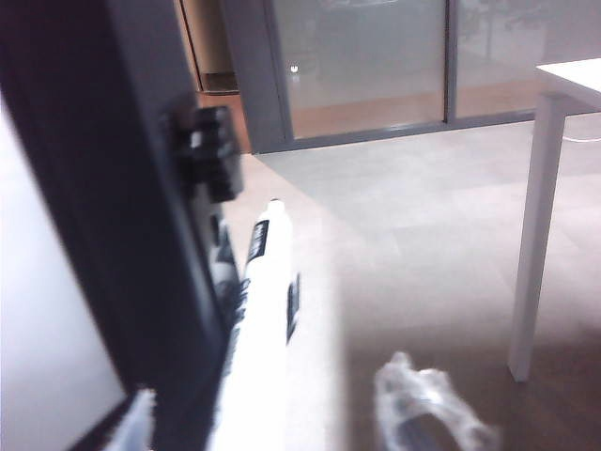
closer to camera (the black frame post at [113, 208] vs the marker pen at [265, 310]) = The black frame post.
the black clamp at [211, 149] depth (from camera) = 0.095 m.
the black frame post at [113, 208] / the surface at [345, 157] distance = 2.508 m.
